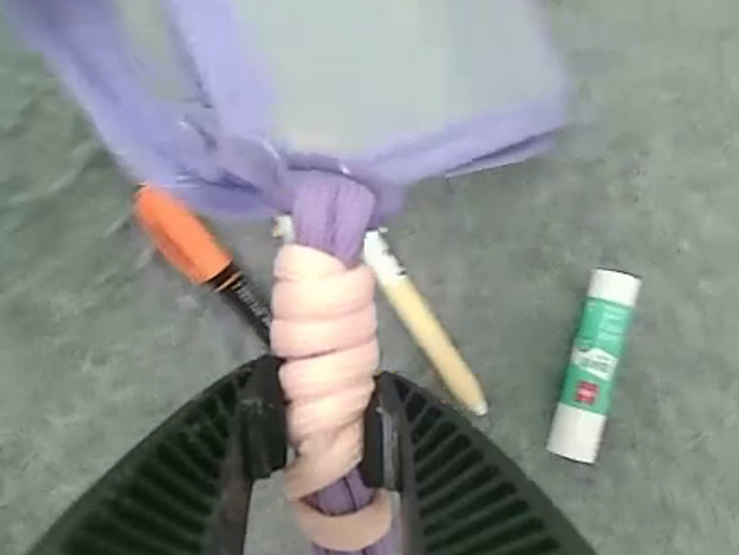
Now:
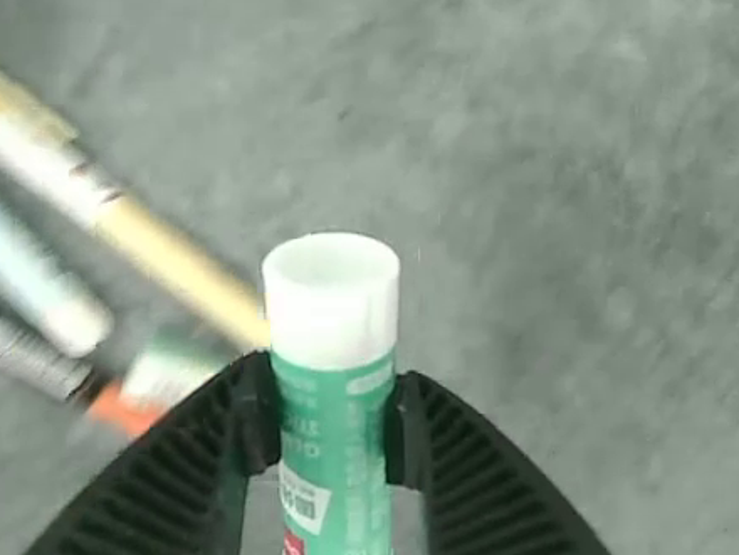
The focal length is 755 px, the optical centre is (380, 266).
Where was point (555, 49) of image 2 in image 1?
[649, 239]
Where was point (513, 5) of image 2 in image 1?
[630, 210]
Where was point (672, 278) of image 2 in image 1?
[701, 396]
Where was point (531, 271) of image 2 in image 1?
[621, 375]
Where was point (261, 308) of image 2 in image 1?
[465, 365]
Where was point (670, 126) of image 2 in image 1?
[706, 298]
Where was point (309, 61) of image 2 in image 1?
[519, 216]
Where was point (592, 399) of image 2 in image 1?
[648, 476]
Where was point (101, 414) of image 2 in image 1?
hidden
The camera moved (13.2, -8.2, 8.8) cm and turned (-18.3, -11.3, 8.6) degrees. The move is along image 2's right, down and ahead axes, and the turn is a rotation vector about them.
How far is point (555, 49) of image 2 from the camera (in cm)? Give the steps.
Match in image 1: (649, 239)
Lens distortion: small
Corrected for the turn = (649, 239) rotated by (18.3, 11.3, -8.6) degrees = (834, -92)
Parallax in x = 834 - 555 = 279 px
Pixels from centre = 834 - 380 = 454 px
Depth = (focal length * move right - pixels from centre * move ahead) / parallax = (755 * 13.2 - 454 * 8.8) / 279 = (9966 - 3995.2) / 279 = 5970.8 / 279 = 21.4 cm
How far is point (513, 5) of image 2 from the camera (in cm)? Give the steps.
Match in image 1: (630, 210)
Lens distortion: small
Corrected for the turn = (630, 210) rotated by (18.3, 11.3, -8.6) degrees = (809, -125)
Parallax in x = 809 - 513 = 296 px
Pixels from centre = 809 - 380 = 429 px
Depth = (focal length * move right - pixels from centre * move ahead) / parallax = (755 * 13.2 - 429 * 8.8) / 296 = (9966 - 3775.2) / 296 = 6190.8 / 296 = 20.9 cm
